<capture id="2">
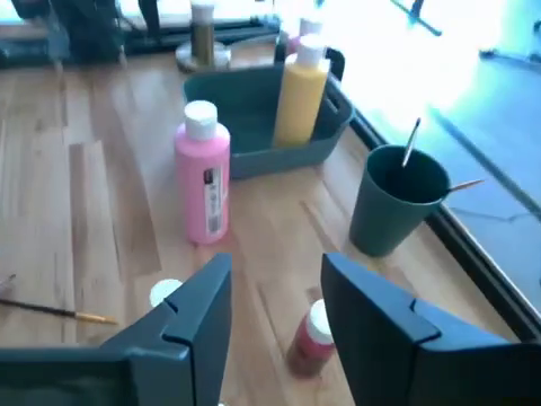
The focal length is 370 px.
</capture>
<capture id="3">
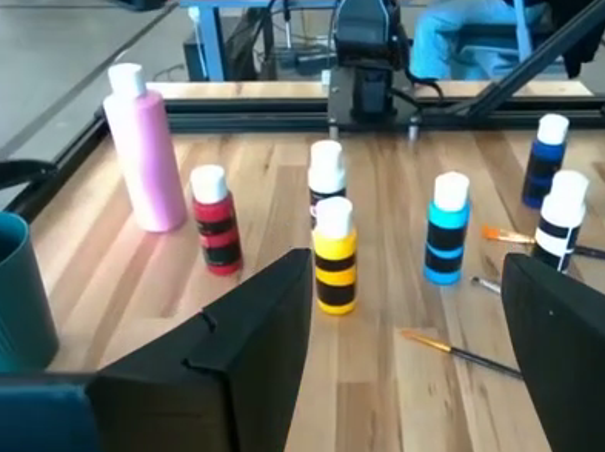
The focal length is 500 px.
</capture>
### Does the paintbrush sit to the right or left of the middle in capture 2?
left

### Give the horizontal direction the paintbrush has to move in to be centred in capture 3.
left

